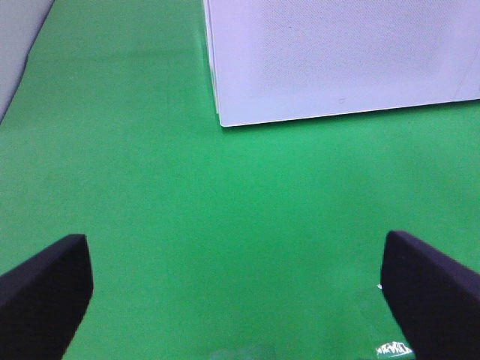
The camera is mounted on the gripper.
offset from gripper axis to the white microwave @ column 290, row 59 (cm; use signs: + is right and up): [+7, +3]
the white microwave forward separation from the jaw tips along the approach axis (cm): 40
